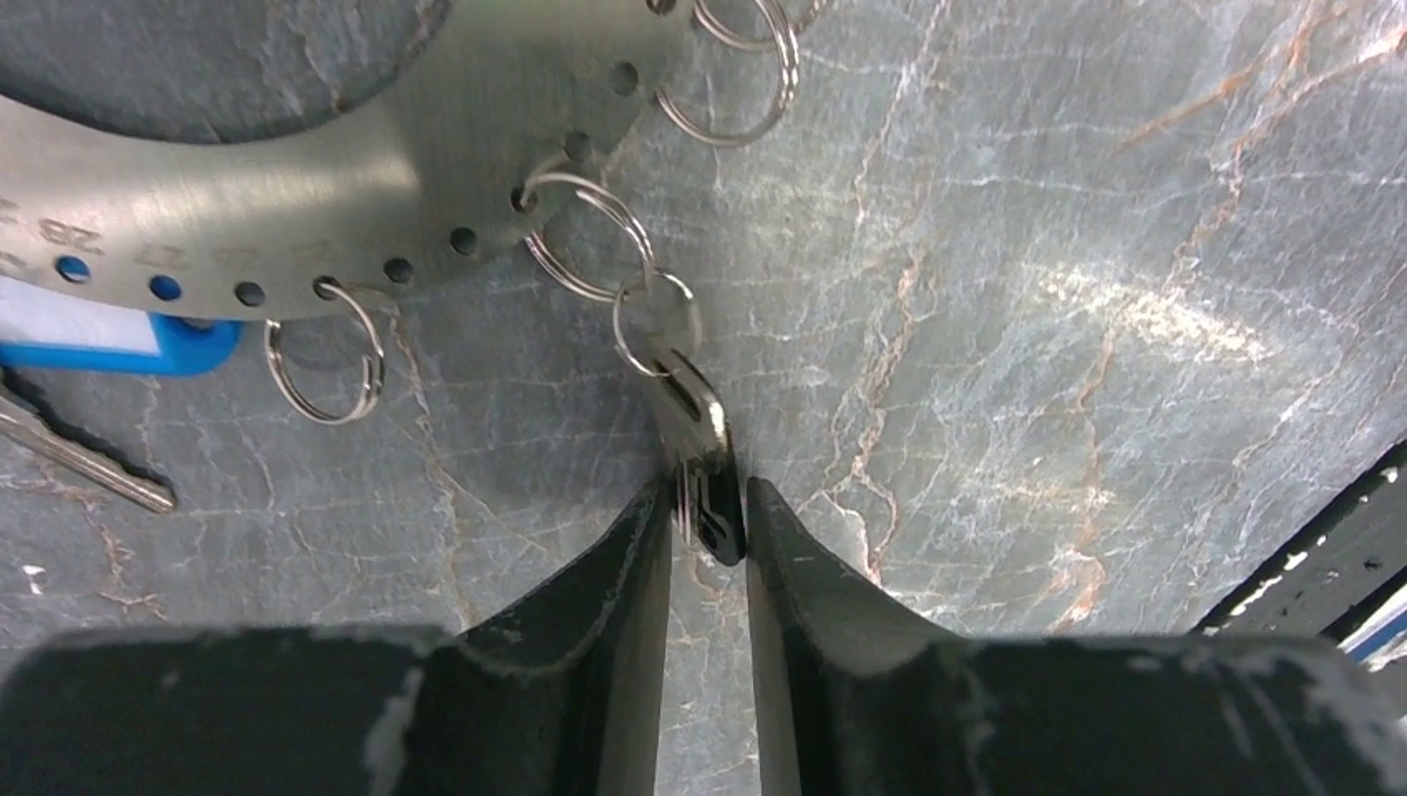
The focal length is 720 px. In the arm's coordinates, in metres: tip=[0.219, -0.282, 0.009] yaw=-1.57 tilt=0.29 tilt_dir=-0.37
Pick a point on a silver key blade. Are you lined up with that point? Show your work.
Silver key blade: pixel (105, 473)
Spot straight below the gripper: (705, 489)
Error right in the picture ~ -0.110 m
Error up in the picture ~ 0.015 m
Picture right, in the arm's axes = (cos(yaw), sin(yaw)) = (cos(-1.57), sin(-1.57)) = (0.001, -1.000)
Picture up, in the arm's axes = (-sin(yaw), cos(yaw)) = (1.000, 0.001)
Move = error right * picture right + error up * picture up = -0.110 * (0.001, -1.000) + 0.015 * (1.000, 0.001) = (0.015, 0.110) m
Target = tip + move = (0.219, -0.282) + (0.015, 0.110) = (0.234, -0.172) m
Distance to move = sqrt(0.015**2 + 0.110**2) = 0.111 m
Lined up (within 0.02 m)? 0.111 >= 0.02, so no
